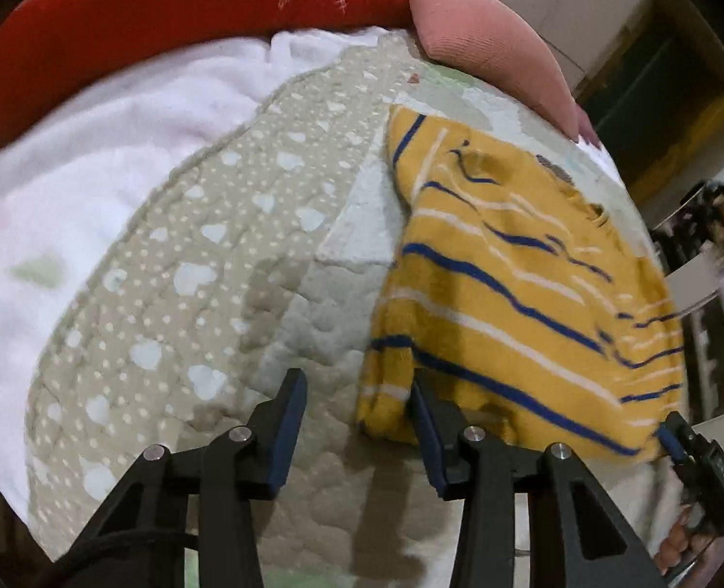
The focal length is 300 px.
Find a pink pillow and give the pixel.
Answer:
[482, 44]

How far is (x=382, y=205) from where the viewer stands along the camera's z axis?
0.585 feet

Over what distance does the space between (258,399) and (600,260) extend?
0.761 ft

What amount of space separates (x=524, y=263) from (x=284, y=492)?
0.152 m

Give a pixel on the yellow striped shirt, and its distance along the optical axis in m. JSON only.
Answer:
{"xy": [517, 282], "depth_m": 0.127}

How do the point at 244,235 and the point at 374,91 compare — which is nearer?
the point at 244,235

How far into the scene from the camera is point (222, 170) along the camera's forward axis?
0.145 meters

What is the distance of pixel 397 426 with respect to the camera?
0.347ft

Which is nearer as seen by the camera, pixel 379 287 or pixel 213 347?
pixel 213 347

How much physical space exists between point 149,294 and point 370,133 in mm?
197

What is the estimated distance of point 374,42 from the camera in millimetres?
338

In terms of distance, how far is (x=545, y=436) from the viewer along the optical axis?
100 millimetres

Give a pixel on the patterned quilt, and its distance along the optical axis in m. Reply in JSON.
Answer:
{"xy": [241, 243], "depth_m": 0.131}

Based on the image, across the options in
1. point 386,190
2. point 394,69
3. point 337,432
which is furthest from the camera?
point 394,69

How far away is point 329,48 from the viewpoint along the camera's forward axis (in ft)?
0.872

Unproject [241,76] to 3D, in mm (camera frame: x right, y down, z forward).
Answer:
(-105, -192, 195)

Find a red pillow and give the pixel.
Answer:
[162, 15]

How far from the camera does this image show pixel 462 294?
117 millimetres

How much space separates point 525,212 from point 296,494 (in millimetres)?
190

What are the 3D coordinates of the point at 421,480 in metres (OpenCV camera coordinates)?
(0.027, 0.084, 0.114)

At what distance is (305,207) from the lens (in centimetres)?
15.6
